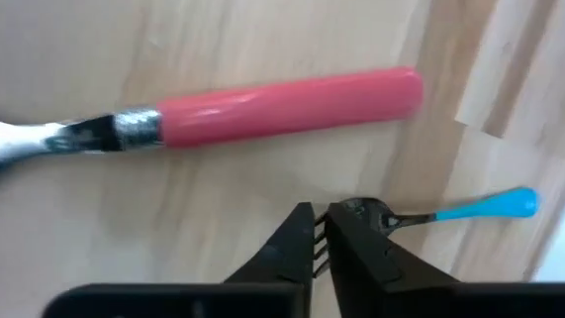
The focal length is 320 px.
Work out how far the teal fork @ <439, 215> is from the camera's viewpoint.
~14.8 cm.
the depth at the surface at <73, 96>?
~7.8 cm.
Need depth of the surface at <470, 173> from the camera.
~15.2 cm.
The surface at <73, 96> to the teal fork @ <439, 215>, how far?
~14.9 cm.
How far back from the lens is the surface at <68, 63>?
~7.6 cm.
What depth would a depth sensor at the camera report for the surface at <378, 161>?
~12.5 cm.
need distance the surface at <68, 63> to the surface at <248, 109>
~4.4 cm.
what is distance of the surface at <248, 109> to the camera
~9.2 cm.
